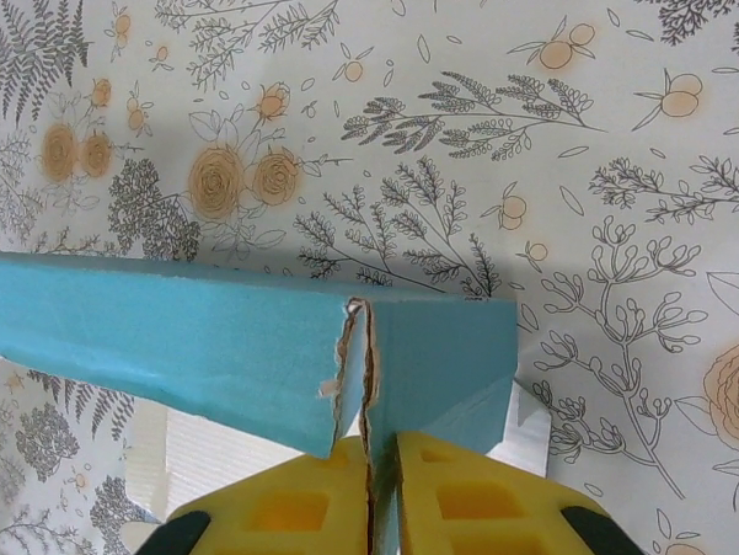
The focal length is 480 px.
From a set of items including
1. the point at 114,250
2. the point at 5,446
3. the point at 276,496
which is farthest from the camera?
the point at 5,446

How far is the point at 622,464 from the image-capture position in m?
0.177

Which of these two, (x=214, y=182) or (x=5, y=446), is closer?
(x=214, y=182)

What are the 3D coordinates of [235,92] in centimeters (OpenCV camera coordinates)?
(-7.2, -9.9, 25.6)

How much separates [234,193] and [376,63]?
0.101 m

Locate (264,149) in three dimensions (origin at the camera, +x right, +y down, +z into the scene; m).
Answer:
(-0.054, -0.066, 0.248)

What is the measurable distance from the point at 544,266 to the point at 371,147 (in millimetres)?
93

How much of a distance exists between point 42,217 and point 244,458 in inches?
9.13

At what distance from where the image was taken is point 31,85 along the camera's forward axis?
341 mm

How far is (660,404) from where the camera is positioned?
0.559 ft

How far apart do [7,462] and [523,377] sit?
39.4 cm

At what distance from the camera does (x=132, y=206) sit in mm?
296

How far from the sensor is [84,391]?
32.3 cm

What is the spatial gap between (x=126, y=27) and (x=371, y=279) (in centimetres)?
22.9

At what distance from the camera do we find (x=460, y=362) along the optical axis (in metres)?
0.125

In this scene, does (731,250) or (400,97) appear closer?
(731,250)

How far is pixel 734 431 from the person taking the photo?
0.160 metres

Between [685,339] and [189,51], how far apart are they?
28.1cm

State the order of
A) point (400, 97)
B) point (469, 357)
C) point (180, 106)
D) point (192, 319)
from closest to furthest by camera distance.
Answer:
point (192, 319), point (469, 357), point (400, 97), point (180, 106)

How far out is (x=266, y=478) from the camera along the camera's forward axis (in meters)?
0.074

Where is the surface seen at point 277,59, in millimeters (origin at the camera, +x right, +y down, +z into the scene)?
(-47, -111, 243)

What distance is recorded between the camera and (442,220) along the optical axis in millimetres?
206

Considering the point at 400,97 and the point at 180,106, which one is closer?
the point at 400,97
